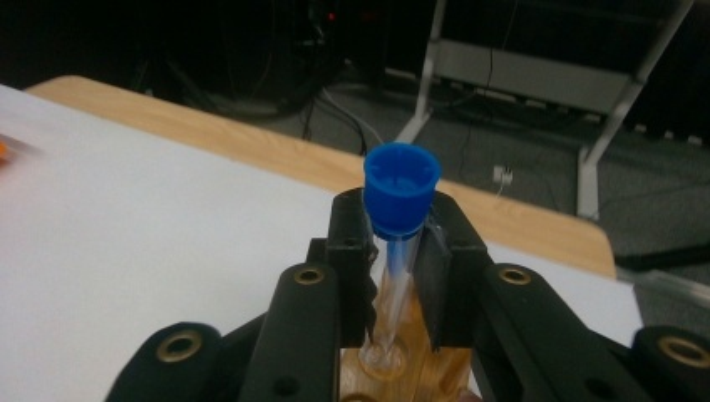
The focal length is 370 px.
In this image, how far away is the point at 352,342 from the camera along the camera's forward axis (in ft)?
0.276

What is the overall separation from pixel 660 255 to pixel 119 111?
1.389 m

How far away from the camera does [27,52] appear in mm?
1036

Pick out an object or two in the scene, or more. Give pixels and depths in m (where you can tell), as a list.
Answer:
- clear tube (391, 277)
- wooden rack (394, 369)
- blue cap (402, 190): 0.074 m

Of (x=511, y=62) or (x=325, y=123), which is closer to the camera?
(x=511, y=62)

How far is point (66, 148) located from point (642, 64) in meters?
1.597

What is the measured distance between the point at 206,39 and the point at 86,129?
3.841ft

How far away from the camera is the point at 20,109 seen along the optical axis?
0.458 m

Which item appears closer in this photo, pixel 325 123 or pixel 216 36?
pixel 216 36

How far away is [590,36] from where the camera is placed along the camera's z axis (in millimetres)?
1505

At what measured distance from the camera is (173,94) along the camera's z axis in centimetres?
153.2

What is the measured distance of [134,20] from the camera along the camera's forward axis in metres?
1.345

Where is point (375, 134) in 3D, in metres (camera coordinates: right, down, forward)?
(0.099, -0.298, 1.664)

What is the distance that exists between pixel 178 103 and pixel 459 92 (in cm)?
142.3

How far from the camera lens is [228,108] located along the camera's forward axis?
5.139 feet

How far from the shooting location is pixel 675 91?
1596 mm

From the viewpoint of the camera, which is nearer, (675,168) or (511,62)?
(511,62)

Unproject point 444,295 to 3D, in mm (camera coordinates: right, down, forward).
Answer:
(19, 21, 78)
